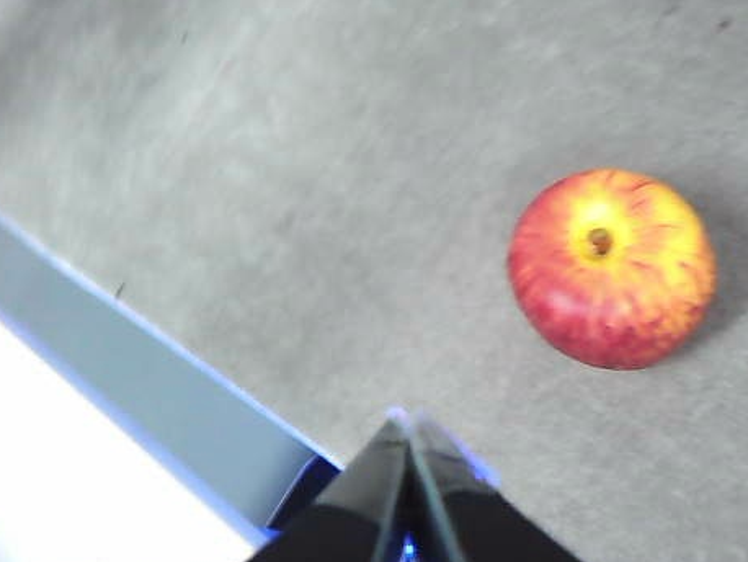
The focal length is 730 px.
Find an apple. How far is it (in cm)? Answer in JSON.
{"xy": [613, 262], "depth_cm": 25.2}
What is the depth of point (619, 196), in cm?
25.7
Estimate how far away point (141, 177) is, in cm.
42.9
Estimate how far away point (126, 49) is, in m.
0.466
